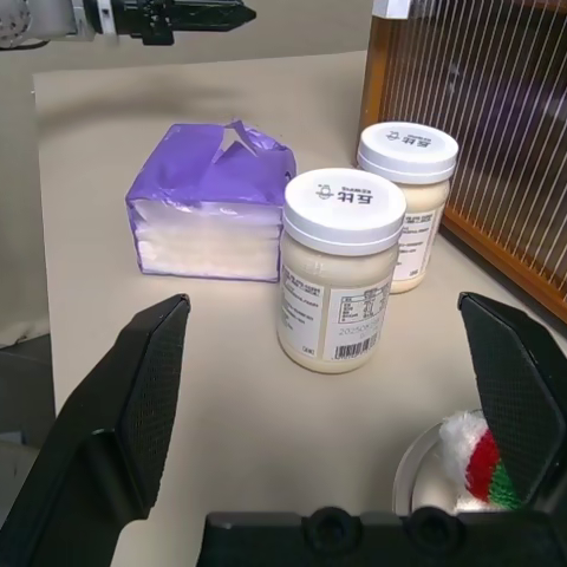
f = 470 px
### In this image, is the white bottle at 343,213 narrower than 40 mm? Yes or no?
no

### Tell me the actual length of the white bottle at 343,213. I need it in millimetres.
The object referred to as the white bottle at 343,213 is roughly 102 mm long.

